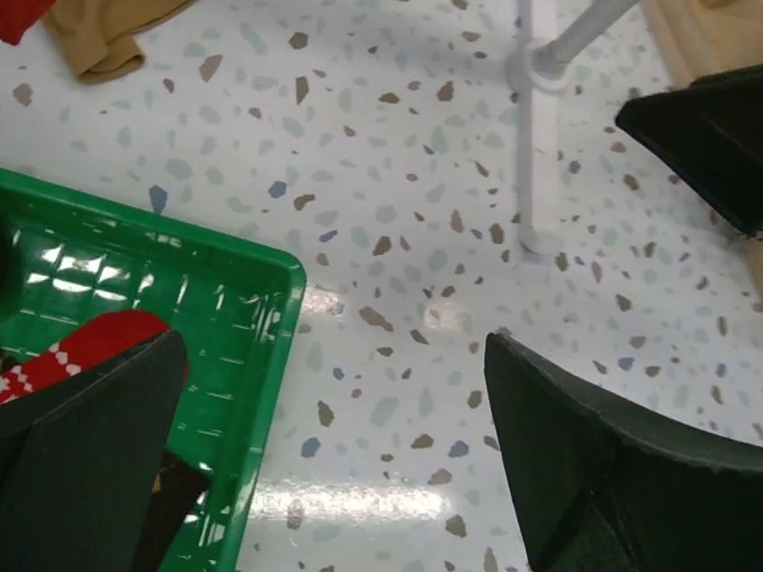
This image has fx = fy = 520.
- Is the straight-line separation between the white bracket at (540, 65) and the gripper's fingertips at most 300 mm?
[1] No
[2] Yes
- [1] No
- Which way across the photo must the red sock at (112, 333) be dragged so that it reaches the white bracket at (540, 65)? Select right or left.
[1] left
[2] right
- [2] right
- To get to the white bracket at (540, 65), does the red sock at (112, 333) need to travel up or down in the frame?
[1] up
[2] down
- [1] up
